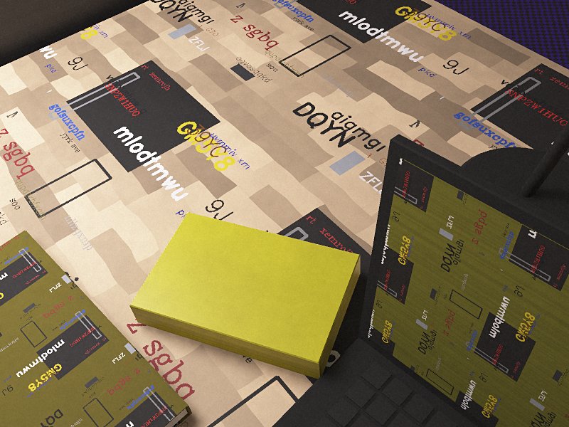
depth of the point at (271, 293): 0.509m
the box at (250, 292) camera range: 0.511m
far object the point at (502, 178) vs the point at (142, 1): The point at (142, 1)
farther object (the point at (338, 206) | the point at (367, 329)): The point at (338, 206)
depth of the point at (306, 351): 0.472m
